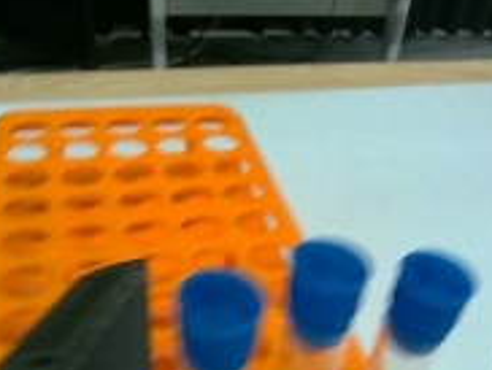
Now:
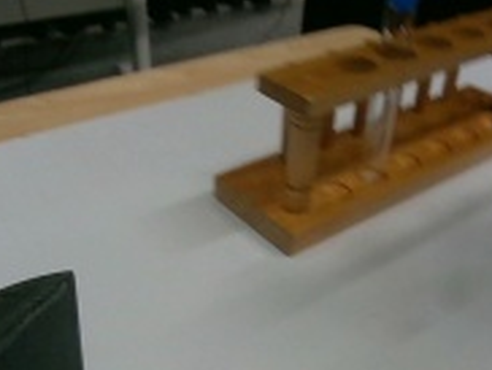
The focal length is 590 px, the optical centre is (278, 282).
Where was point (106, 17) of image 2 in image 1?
[359, 24]
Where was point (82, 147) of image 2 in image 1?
[484, 100]
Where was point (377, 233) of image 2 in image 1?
out of view
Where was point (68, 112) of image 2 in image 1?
[449, 78]
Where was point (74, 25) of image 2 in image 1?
[328, 27]
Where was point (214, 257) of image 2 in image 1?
out of view
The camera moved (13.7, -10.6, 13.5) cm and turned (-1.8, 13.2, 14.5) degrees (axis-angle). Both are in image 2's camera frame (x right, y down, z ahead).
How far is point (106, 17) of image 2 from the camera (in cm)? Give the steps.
Same point in image 1: (359, 24)
Lens distortion: small
Corrected for the turn = (359, 24) rotated by (1.8, -13.2, -14.5) degrees = (153, 5)
Shift in x = 153 - 106 = 47 px
Pixels from centre = 153 - 278 = -125 px
Depth = (focal length × move right - pixels from centre × move ahead) / shift = (590 × 13.7 - (-125) × 13.5) / 47 = (8083 - (-1687.5)) / 47 = 9770.5 / 47 = 207.9 cm
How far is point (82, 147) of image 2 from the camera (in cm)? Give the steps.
Same point in image 1: (484, 100)
Lens distortion: small
Corrected for the turn = (484, 100) rotated by (1.8, -13.2, -14.5) degrees = (292, 60)
Shift in x = 292 - 82 = 210 px
Pixels from centre = 292 - 278 = 14 px
Depth = (focal length × move right - pixels from centre × move ahead) / shift = (590 × 13.7 - 14 × 13.5) / 210 = (8083 - 189) / 210 = 7894 / 210 = 37.6 cm
